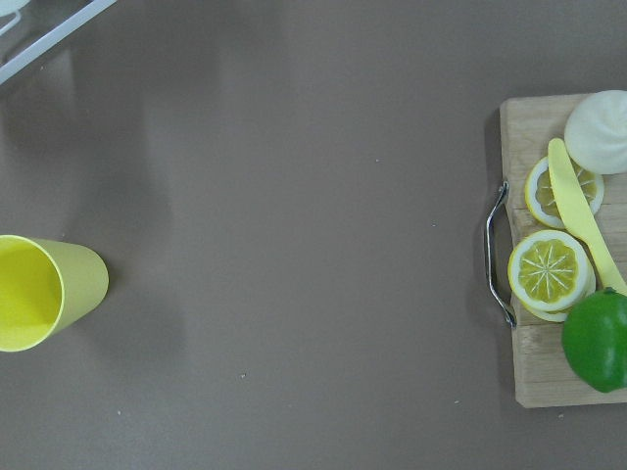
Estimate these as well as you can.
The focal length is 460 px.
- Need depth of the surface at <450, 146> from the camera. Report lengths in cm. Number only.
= 36.7
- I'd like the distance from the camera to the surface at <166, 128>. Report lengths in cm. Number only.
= 37.6
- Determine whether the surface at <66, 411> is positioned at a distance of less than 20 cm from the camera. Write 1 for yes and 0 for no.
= 0
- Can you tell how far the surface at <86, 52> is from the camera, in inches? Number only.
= 14.9
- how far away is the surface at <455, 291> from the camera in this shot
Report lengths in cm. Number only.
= 36.9
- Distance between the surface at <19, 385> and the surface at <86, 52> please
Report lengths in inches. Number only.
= 11.3
